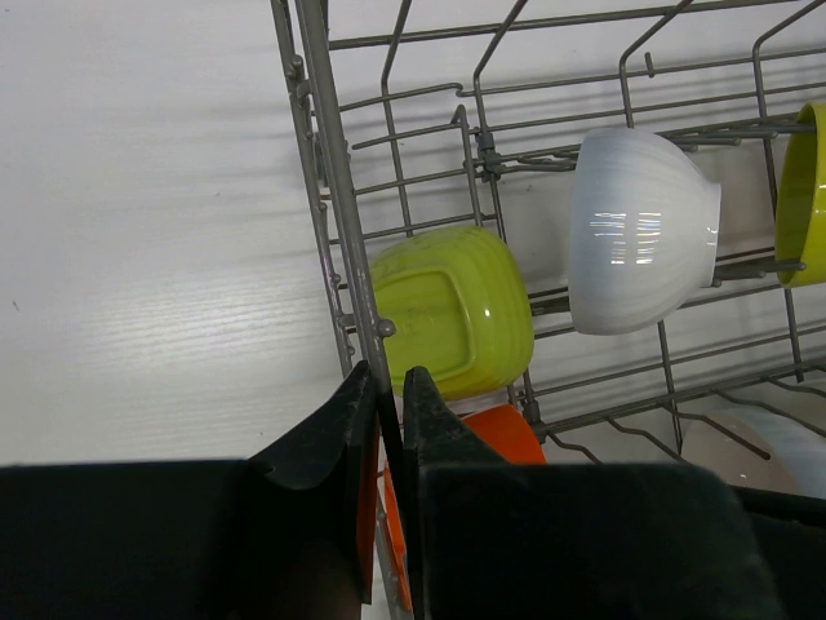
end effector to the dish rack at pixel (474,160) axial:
22.3 cm.
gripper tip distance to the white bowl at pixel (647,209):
15.9 cm.
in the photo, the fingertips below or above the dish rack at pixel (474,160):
Below.
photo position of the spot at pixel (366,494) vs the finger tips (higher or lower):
Lower.
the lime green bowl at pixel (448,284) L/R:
Right.
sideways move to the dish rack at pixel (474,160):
4.7 cm to the right.
